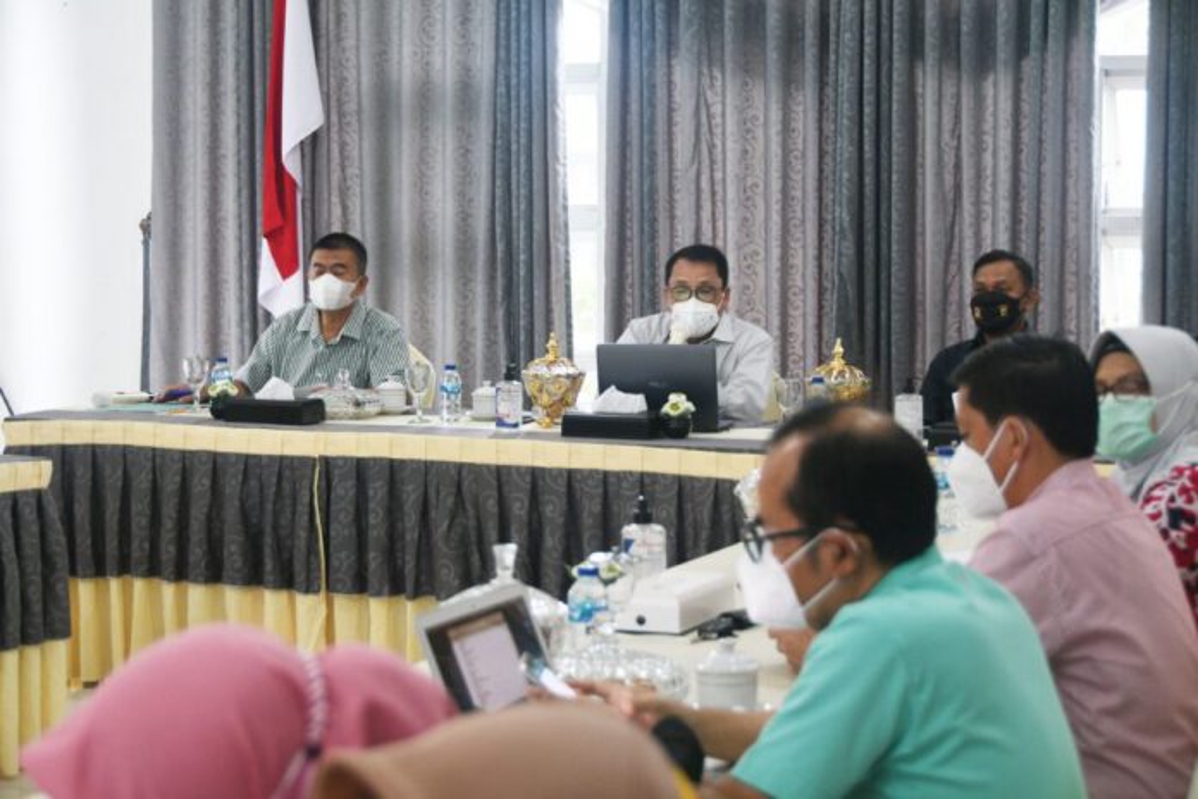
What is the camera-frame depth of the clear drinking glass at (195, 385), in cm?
509.0
